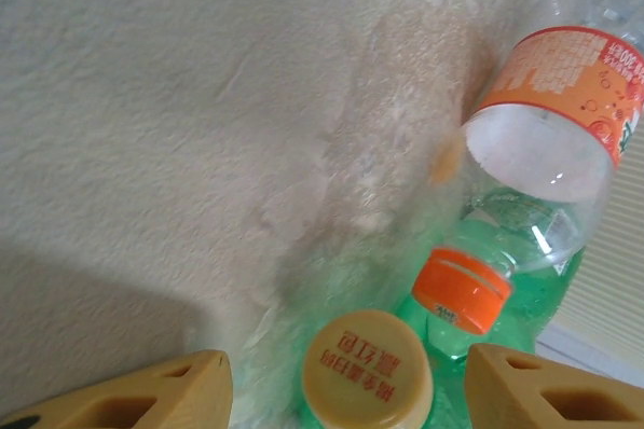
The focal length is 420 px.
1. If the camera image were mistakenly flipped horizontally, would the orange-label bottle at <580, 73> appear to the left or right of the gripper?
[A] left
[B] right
A
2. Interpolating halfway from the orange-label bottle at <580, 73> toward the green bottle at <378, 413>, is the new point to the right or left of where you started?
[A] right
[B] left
B
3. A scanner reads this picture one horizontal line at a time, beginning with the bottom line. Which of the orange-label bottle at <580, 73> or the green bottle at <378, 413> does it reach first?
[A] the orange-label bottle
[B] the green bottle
B
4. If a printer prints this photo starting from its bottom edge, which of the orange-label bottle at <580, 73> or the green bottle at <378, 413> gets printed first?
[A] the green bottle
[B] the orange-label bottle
A
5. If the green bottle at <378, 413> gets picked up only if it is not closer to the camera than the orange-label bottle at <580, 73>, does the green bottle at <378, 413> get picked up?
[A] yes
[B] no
B
